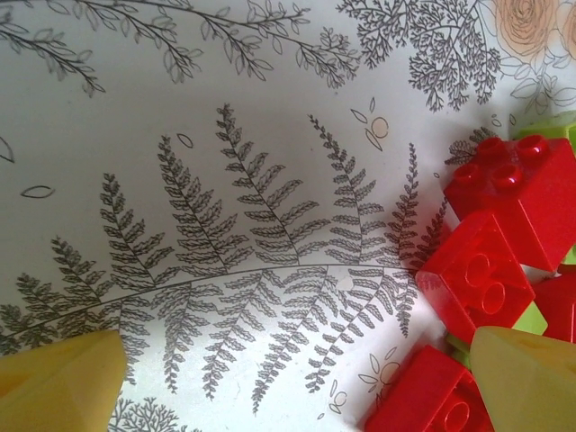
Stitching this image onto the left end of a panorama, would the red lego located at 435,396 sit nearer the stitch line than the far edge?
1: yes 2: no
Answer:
1: yes
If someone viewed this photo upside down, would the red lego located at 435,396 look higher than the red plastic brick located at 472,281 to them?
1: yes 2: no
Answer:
1: yes
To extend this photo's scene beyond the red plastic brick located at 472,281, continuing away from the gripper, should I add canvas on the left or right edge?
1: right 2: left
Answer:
1: right
